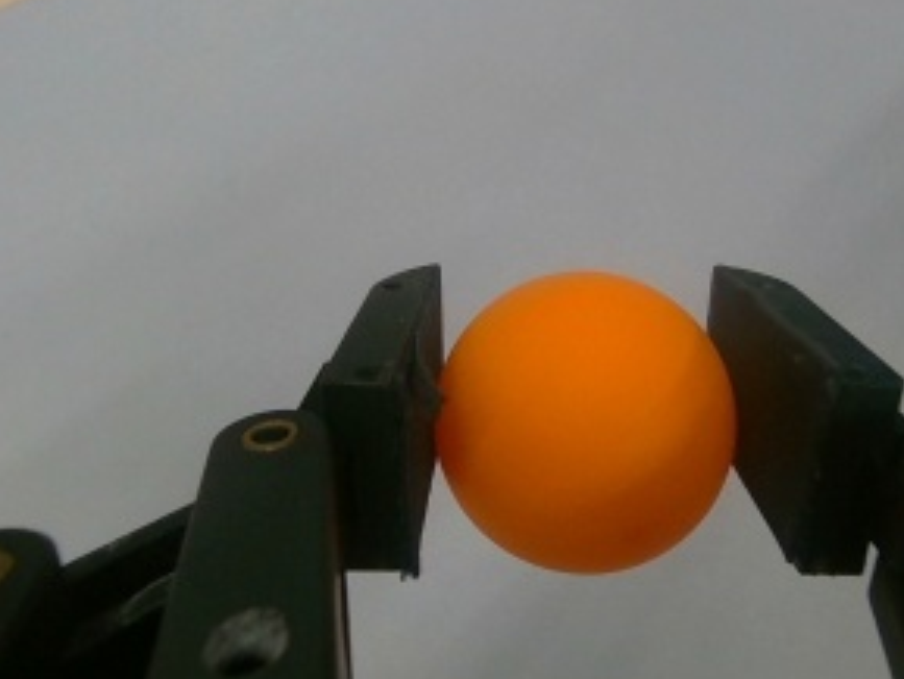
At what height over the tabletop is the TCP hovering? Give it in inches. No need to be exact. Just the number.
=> 4
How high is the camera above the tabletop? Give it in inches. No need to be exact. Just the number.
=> 8
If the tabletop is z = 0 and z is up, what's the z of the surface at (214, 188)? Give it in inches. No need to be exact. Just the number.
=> 0
